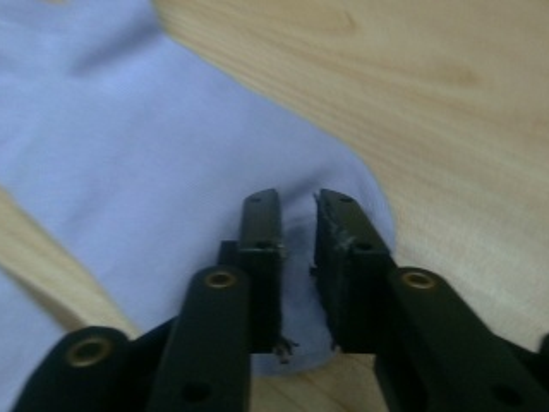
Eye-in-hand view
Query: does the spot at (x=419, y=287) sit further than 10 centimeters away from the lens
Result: No.
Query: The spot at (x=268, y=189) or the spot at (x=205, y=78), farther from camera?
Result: The spot at (x=205, y=78).
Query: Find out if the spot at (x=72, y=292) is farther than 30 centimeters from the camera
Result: No.
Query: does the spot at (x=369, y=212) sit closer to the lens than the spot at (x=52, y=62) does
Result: Yes.
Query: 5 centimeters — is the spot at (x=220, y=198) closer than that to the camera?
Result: No.
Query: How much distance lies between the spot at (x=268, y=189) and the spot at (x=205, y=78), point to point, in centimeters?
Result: 6.5 centimeters.
